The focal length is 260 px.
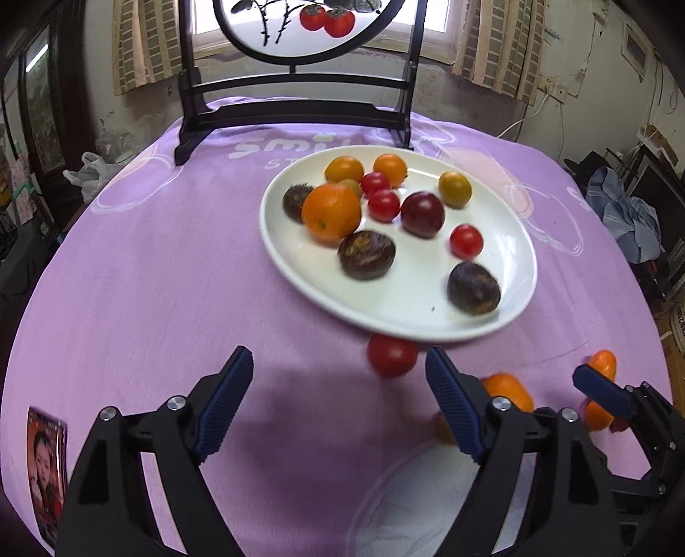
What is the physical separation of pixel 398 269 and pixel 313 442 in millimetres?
144

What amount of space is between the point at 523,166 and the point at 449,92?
64.5 cm

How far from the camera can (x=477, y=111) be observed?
78.9cm

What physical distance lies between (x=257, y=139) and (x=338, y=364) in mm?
352

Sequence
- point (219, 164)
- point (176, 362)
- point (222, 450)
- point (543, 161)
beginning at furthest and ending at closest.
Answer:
point (543, 161) > point (219, 164) > point (176, 362) > point (222, 450)

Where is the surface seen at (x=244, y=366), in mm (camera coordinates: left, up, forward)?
(42, -37, 108)

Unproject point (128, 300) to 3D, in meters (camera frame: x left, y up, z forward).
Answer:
(0.184, -0.016, 0.176)

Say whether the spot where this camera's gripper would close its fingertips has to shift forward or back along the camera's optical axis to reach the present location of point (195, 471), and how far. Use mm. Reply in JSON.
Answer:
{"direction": "back", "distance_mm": 85}

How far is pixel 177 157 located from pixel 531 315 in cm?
50.0

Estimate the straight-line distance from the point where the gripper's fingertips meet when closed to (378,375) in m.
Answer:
0.050

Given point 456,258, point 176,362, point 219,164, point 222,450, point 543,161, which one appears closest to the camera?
point 222,450

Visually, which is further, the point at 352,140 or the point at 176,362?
the point at 352,140

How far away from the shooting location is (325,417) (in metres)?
0.146

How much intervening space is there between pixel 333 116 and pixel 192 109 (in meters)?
0.235

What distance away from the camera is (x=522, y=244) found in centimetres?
21.2

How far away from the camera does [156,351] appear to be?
0.512ft

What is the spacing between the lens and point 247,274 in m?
0.205

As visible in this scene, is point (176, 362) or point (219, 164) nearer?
point (176, 362)

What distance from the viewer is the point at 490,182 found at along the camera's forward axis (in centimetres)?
31.7

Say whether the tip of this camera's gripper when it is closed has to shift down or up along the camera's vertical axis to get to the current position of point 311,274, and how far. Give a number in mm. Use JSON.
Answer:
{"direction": "up", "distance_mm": 41}

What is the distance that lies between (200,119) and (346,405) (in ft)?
1.515

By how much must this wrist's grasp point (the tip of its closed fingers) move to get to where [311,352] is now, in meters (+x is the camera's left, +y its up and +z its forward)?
(0.017, -0.012, 0.040)

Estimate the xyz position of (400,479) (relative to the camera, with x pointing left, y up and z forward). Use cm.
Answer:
(-3.7, -11.9, 12.3)

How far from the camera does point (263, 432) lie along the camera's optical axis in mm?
136

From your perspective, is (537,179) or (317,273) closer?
(317,273)

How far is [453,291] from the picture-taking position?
0.178 m

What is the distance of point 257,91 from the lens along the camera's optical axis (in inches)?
30.77
